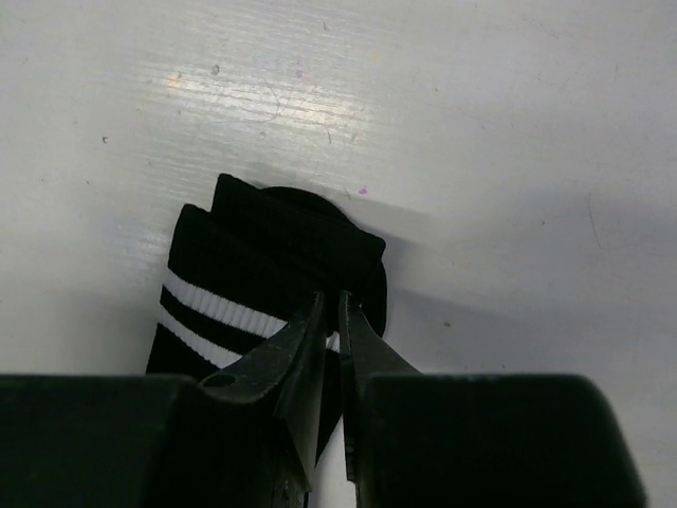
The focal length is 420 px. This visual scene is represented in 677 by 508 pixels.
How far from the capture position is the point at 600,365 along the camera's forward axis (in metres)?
0.170

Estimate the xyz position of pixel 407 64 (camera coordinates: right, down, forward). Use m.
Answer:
(0.024, -0.074, 0.163)

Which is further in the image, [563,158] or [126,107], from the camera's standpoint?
[126,107]

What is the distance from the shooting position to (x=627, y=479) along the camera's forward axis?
2.9 centimetres

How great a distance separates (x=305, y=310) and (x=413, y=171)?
0.076 metres

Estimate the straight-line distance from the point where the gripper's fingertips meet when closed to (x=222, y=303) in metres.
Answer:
0.053

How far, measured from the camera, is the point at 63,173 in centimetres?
19.9

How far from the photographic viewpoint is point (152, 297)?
20.2 cm

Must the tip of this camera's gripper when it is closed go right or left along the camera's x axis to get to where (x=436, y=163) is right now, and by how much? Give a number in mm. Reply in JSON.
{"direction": "right", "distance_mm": 41}

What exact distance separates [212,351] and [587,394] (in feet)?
0.551

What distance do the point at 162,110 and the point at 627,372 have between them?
0.747 ft

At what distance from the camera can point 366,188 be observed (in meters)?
0.174

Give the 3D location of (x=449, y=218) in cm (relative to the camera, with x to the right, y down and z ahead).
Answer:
(4.2, -1.4, 17.0)

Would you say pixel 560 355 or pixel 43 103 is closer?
pixel 560 355

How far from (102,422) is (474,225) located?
0.156m

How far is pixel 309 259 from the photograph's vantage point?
0.173 meters

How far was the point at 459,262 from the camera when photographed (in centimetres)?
17.3

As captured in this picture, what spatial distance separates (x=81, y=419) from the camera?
0.105ft

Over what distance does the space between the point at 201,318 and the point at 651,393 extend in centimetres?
18.9

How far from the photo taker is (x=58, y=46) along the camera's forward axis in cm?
18.8

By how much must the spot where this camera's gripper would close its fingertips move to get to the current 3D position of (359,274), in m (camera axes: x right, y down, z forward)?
(0.010, -0.009, 0.022)

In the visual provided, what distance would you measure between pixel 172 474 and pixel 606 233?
0.171 metres

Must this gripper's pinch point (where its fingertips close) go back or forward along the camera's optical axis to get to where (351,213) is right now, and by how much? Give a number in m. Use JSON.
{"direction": "forward", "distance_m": 0.028}

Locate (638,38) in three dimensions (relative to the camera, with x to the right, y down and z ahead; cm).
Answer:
(10.5, -7.7, 14.8)

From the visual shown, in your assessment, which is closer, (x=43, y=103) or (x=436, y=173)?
(x=436, y=173)
